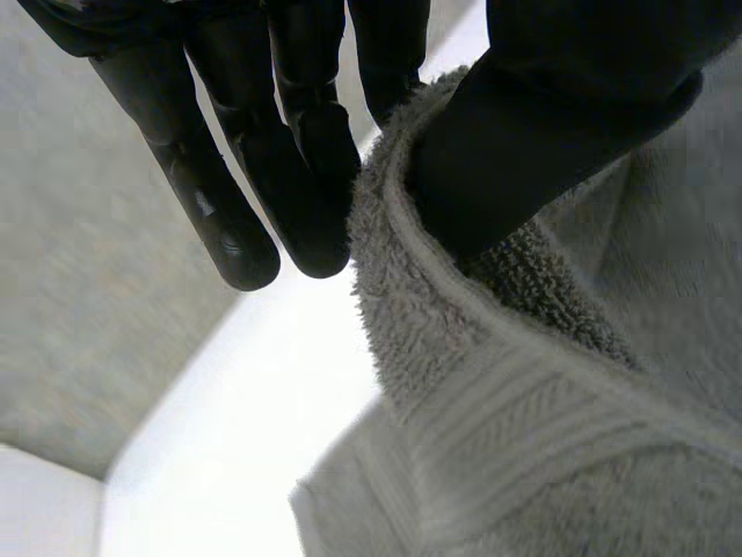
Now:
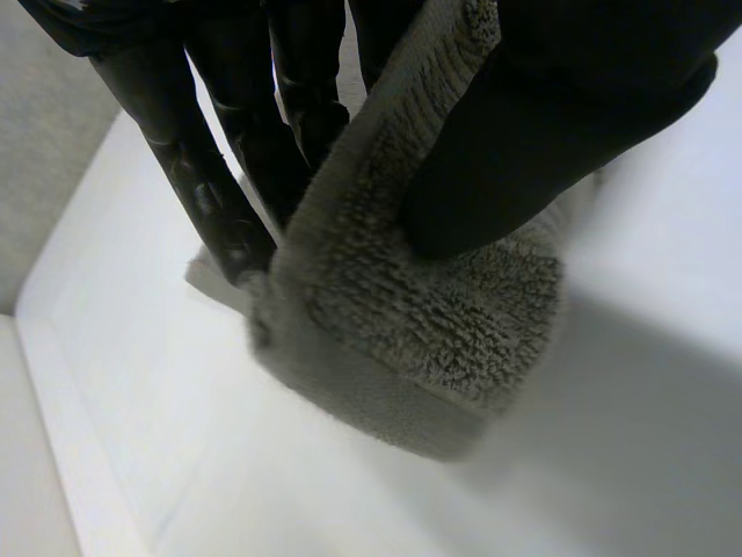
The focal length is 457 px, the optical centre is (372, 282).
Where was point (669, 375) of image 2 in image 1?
out of view
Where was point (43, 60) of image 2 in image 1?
[188, 256]
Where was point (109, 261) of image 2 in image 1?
[198, 454]
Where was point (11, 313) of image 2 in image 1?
[101, 479]
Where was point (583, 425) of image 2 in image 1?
out of view
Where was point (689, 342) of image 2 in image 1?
out of view
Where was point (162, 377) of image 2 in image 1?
out of view
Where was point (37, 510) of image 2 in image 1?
out of view
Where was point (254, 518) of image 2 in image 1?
out of view
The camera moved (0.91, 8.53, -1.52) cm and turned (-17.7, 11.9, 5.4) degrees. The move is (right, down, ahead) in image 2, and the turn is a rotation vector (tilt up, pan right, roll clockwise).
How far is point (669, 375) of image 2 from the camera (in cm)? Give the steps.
In image 1: out of view, so can't triangulate
Depth: about 22.3 cm
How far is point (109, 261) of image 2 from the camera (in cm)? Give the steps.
In image 1: (198, 454)
Lens distortion: small
Without the rotation = (198, 454) rotated by (17.7, -11.9, -5.4) degrees = (108, 335)
Parallax in y = 335 - 261 = 74 px
Pixels from centre = 335 - 282 = 53 px
Depth = (focal length * move down - pixels from centre * move ahead) / parallax = (457 * 8.53 - 53 * (-1.52)) / 74 = (3898.21 - (-80.56)) / 74 = 3978.77 / 74 = 53.8 cm
